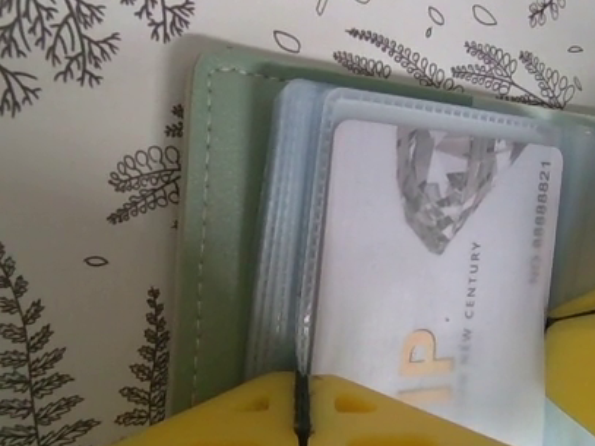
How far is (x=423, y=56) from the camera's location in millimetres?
113

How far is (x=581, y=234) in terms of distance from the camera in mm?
128

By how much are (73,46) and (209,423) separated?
0.189 feet

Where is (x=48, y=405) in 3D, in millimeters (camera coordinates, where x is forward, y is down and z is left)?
(86, 27, 37)

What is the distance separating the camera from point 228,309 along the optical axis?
96mm

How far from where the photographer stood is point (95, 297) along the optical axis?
0.09 metres

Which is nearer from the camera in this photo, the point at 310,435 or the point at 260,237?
the point at 310,435

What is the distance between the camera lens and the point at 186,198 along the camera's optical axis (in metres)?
0.09

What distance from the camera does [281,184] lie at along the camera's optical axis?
3.73 inches

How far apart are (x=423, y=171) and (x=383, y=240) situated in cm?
1.4

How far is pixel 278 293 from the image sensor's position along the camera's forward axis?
0.10 meters

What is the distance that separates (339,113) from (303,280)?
2.8cm

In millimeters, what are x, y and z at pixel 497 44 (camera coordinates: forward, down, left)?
(122, -39, -43)

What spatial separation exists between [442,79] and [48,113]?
0.07 m

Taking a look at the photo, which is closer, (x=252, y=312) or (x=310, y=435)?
(x=310, y=435)

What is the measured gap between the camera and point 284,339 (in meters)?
0.10

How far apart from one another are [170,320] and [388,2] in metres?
0.07

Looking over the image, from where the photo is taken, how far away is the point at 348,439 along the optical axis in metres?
0.07

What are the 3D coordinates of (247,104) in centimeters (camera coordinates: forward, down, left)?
(9.6, -2.0, 0.8)

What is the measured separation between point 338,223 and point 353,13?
0.132 feet
